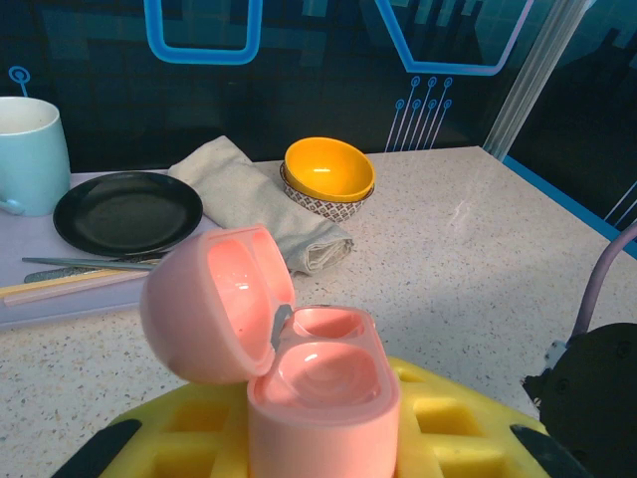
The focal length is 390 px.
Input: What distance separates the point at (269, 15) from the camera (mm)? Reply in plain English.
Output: It's 475 millimetres away.
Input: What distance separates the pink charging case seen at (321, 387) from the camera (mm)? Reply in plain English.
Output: It's 61 millimetres away.
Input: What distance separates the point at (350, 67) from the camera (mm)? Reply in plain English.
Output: It's 570 millimetres away.
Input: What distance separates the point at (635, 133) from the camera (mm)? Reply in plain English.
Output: It's 615 millimetres away.
